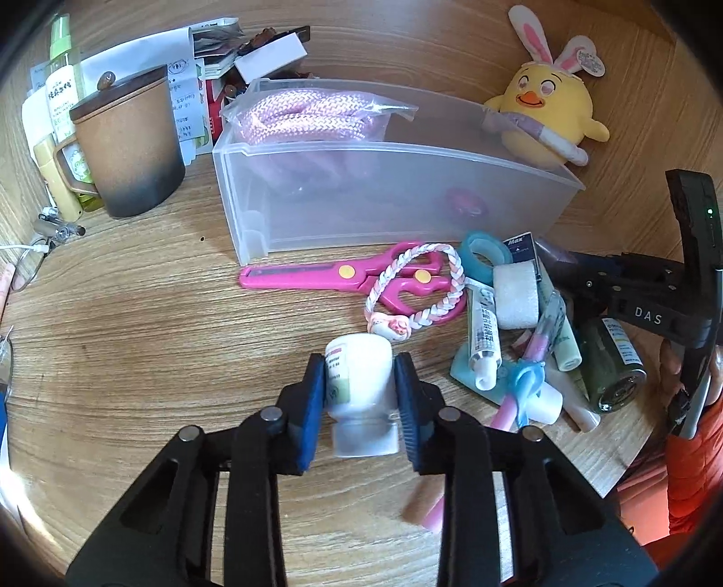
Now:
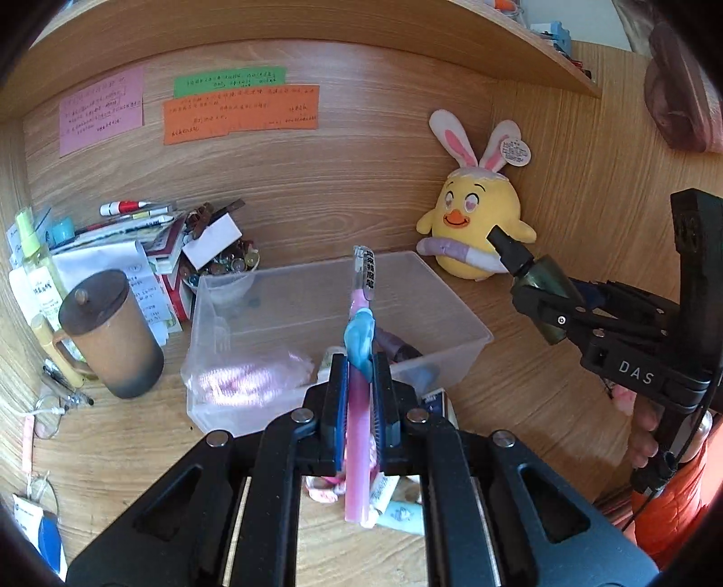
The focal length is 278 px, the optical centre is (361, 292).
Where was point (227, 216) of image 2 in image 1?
[293, 34]
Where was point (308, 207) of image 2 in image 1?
[377, 56]
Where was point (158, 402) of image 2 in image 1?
[165, 216]
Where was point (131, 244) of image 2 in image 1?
[184, 31]
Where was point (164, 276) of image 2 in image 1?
[208, 82]
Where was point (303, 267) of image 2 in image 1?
[376, 85]
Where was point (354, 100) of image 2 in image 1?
out of view
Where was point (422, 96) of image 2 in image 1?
out of view
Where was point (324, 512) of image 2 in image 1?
hidden
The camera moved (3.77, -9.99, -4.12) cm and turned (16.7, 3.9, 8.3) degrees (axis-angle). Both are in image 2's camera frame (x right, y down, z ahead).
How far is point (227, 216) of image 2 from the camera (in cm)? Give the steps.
Match in image 1: (293, 34)
Lens distortion: too large to triangulate
Depth ≈ 28.9 cm
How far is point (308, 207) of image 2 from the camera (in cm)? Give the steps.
Match in image 1: (377, 56)
Lens distortion: too large to triangulate
Depth ≈ 39.5 cm
